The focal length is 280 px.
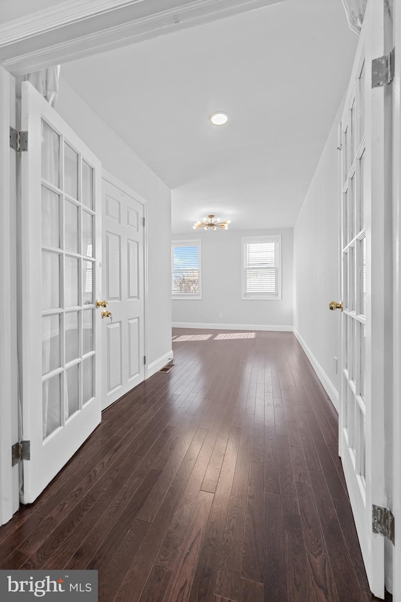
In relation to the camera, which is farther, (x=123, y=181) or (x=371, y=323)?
(x=123, y=181)

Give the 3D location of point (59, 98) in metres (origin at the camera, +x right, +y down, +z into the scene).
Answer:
(-0.99, -1.42, 2.00)

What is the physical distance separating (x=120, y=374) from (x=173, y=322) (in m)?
5.38

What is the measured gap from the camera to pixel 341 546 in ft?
3.75

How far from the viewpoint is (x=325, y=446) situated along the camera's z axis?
188cm

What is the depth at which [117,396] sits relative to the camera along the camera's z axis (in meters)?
2.73

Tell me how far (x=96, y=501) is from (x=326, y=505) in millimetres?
1121

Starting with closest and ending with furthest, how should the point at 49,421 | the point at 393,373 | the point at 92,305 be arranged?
the point at 393,373, the point at 49,421, the point at 92,305

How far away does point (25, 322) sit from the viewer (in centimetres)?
136

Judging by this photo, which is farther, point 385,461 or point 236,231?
point 236,231

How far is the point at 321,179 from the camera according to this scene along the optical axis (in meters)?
3.36

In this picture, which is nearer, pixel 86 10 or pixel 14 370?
pixel 86 10

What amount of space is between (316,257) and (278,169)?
1.27 metres

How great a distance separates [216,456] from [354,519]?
2.55ft

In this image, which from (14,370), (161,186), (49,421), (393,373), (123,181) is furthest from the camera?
(161,186)

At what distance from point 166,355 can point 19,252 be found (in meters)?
3.00

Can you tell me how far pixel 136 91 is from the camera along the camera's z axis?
2.21 m

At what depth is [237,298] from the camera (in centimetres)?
770

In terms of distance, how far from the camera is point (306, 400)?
2.71 metres

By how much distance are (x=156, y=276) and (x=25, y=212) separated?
243 cm

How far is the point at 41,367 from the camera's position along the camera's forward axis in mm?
1458

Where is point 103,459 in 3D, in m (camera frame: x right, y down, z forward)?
(-0.60, 0.98, 1.75)

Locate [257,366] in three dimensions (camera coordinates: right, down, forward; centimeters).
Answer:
(80, 91, 395)
